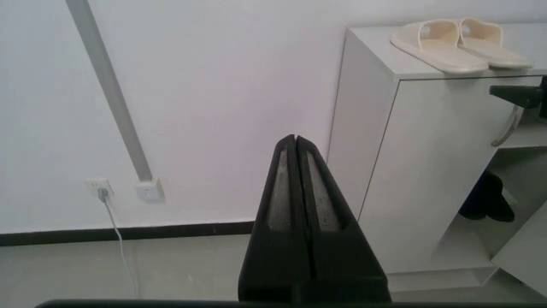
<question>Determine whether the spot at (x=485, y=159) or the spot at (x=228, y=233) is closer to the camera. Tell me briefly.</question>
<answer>The spot at (x=485, y=159), by the look of it.</answer>
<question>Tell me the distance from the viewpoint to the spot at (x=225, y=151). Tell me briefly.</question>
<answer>It's about 0.827 metres away.</answer>
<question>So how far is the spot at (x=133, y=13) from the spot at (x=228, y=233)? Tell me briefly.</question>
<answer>About 0.755 metres.</answer>
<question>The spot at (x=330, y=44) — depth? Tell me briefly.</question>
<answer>Roughly 0.671 metres from the viewpoint.</answer>
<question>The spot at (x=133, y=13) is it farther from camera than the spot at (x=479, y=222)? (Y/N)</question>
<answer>N</answer>
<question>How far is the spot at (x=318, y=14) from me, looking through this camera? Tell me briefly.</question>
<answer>0.631 metres from the camera.</answer>
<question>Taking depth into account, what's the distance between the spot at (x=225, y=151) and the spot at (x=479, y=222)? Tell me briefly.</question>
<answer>It's about 0.858 metres.</answer>
